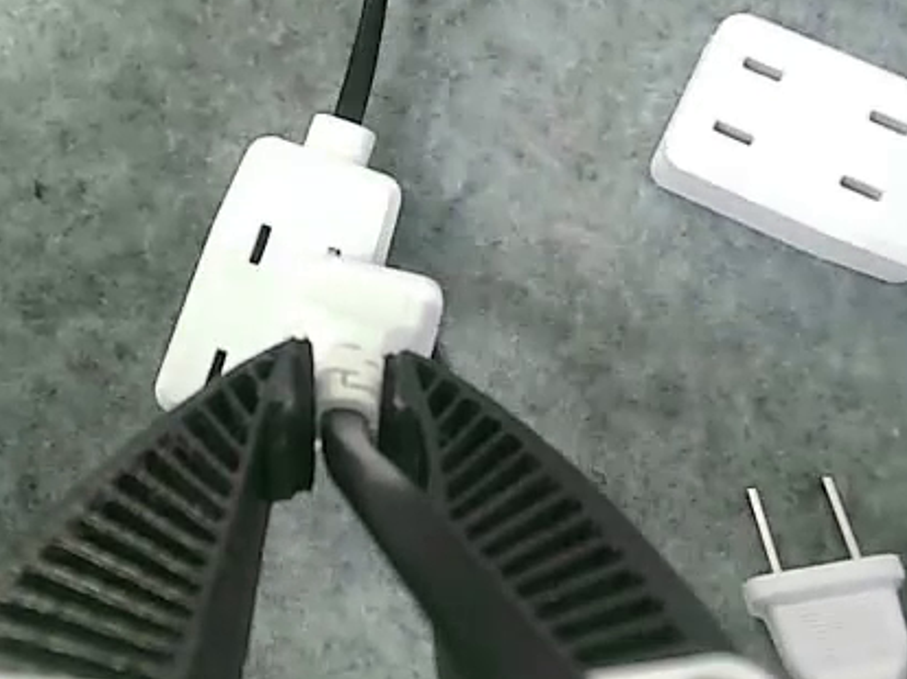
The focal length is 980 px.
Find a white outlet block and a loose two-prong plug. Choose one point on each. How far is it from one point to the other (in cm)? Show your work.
White outlet block: at (270, 268), depth ≈ 15.6 cm
Loose two-prong plug: at (824, 610), depth ≈ 15.3 cm
Offset across the image ≈ 10.1 cm
Depth offset = 15.6 − 15.3 = 0.3 cm
Total distance = √(offset across the image² + depth offset²) = √(10.1² + 0.3²) = 10.1 cm
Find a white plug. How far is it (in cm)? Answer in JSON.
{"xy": [371, 314], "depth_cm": 14.7}
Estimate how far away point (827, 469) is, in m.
0.17
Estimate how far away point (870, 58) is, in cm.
18.2
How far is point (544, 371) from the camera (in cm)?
17.7
